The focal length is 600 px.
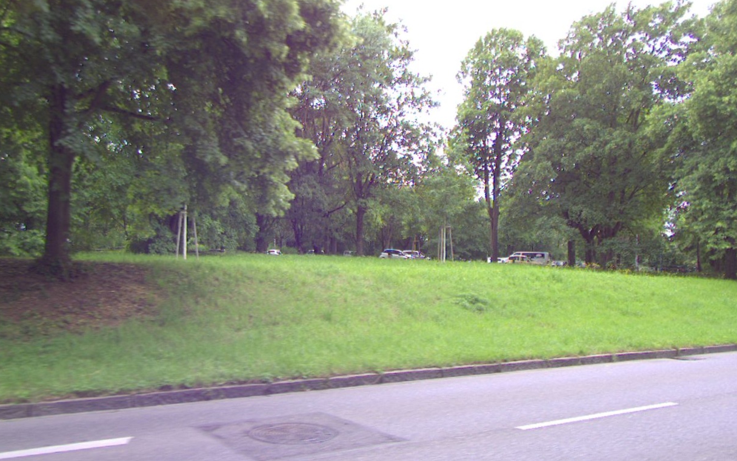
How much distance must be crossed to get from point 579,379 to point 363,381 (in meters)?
3.28

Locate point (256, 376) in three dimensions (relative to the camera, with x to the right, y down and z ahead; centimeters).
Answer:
(-157, 196, 811)

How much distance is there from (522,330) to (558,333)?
742 millimetres

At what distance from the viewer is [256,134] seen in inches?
417

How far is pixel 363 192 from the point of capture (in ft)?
152

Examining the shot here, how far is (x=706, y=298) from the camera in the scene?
902 inches

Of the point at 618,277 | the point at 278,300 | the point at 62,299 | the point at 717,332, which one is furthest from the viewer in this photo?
the point at 618,277

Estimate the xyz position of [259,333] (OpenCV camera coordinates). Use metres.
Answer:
(-2.04, 1.84, 10.92)

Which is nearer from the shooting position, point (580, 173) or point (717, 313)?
point (717, 313)

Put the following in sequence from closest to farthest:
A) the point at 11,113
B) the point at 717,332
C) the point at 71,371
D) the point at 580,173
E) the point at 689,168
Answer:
the point at 71,371 < the point at 11,113 < the point at 717,332 < the point at 689,168 < the point at 580,173

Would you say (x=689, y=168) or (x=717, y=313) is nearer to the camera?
(x=717, y=313)

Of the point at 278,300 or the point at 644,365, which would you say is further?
the point at 278,300

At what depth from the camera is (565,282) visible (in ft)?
68.4

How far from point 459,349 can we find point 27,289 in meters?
8.36

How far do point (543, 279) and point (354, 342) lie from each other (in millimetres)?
11997

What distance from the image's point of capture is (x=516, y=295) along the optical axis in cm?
1832

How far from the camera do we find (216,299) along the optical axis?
496 inches

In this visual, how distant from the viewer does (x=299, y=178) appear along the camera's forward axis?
129ft

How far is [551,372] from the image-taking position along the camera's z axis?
1034 cm

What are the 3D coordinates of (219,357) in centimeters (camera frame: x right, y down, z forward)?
(-230, 189, 894)

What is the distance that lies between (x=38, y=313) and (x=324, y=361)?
558 cm

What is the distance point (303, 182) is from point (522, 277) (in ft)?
70.8

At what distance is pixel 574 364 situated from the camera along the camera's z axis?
1129 centimetres
